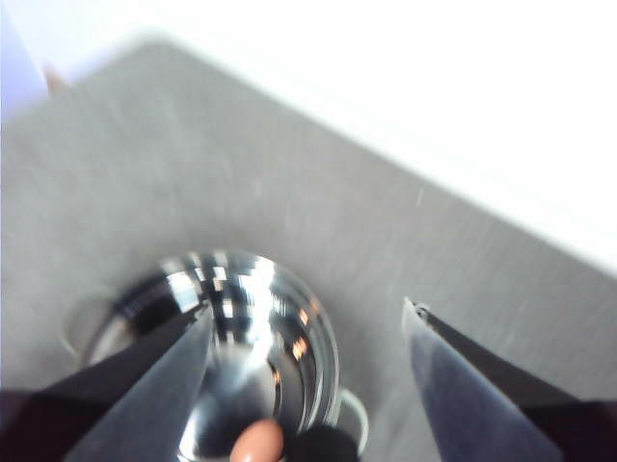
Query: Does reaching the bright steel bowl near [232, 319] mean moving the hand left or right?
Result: It's left for the bright steel bowl near [232, 319].
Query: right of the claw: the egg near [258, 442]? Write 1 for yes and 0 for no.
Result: 0
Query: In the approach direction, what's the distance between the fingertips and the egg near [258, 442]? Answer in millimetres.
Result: 179 mm from the fingertips.
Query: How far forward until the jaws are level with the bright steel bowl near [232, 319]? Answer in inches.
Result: About 10.8 in along the axis.
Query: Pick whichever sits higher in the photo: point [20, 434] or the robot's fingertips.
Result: The robot's fingertips are higher in the photo.
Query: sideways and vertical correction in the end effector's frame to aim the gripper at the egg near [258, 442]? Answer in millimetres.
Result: It's 51 mm left and 245 mm down.
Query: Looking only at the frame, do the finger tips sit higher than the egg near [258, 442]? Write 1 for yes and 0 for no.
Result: 1.
